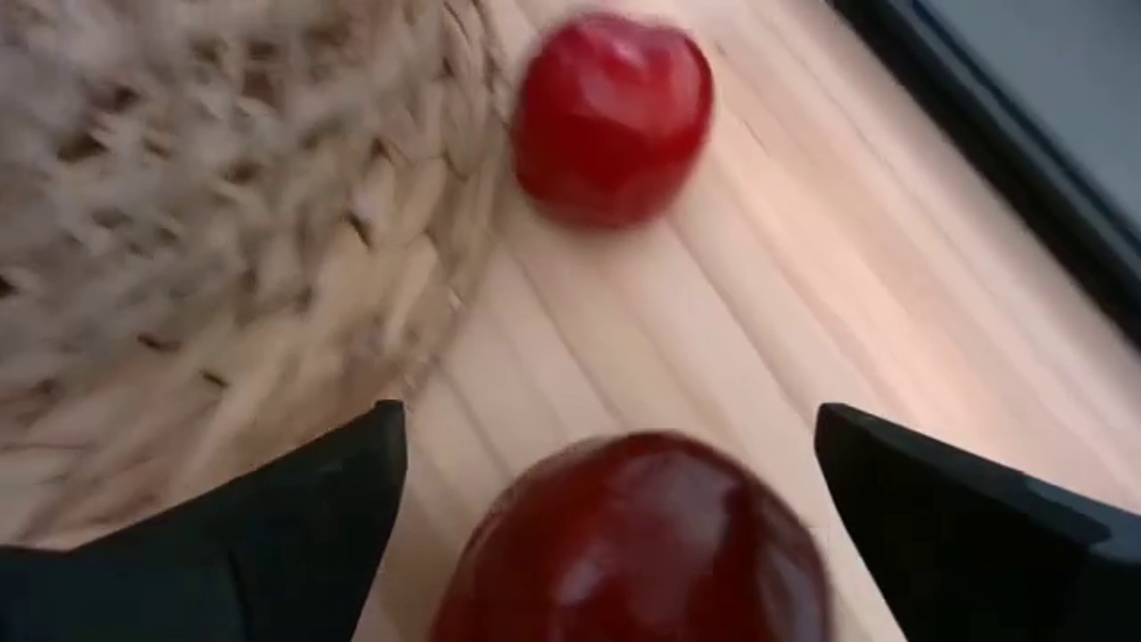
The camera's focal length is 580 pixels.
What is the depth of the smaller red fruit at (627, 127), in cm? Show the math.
Actual size ≈ 5.6 cm
Endpoints: (518, 102), (704, 145)
Size in the image = √((704 - 518)² + (145 - 102)²) = 191 px
Depth = focal length × actual size / size in the image = 580 × 5.6 / 191 = 17.0 cm
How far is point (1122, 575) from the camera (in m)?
0.06
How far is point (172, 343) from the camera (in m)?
0.15
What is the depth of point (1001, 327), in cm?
20.9
